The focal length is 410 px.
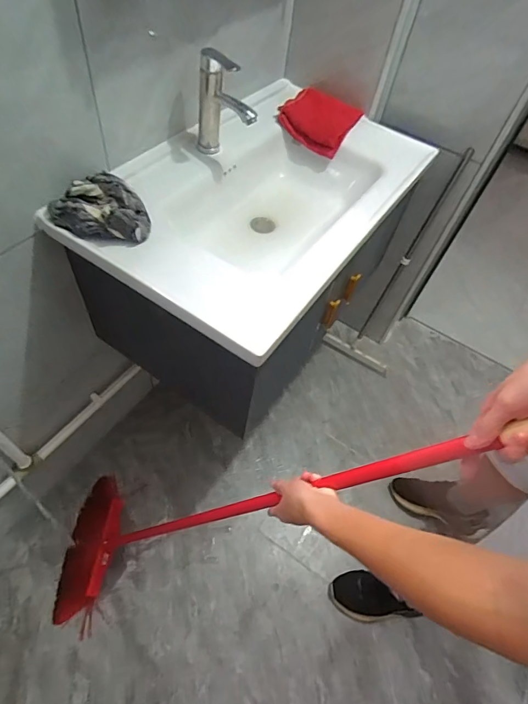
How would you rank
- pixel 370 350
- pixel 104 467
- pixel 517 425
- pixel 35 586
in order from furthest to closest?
pixel 370 350 > pixel 104 467 > pixel 35 586 > pixel 517 425

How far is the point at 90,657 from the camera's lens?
3.326 ft

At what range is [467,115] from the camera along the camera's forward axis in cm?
100.4

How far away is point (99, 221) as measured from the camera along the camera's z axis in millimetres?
687

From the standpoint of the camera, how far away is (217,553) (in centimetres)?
117.3

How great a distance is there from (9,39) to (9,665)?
1.288 meters

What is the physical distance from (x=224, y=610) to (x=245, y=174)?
111.0cm

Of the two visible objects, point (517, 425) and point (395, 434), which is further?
point (395, 434)

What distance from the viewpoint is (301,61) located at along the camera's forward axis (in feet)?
3.462

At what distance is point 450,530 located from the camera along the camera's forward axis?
1212mm

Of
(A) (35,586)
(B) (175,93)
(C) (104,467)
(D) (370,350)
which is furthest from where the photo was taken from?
(D) (370,350)

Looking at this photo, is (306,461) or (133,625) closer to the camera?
(133,625)

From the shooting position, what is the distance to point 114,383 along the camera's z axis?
116.4 centimetres

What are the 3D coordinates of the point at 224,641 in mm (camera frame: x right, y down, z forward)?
(-101, 748, 1066)

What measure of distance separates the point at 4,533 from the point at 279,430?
868 millimetres

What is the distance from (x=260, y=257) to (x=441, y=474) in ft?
3.103

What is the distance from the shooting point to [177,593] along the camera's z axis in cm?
110.0

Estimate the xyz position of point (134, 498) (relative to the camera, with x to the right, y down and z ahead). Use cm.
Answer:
(-39.1, 44.3, 124.8)

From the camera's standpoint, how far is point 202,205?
2.882 ft

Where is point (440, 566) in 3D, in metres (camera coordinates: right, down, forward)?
(0.152, 0.184, 0.355)

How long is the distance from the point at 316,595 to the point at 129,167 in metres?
1.162

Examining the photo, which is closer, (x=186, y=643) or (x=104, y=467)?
(x=186, y=643)

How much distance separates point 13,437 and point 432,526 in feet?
3.837
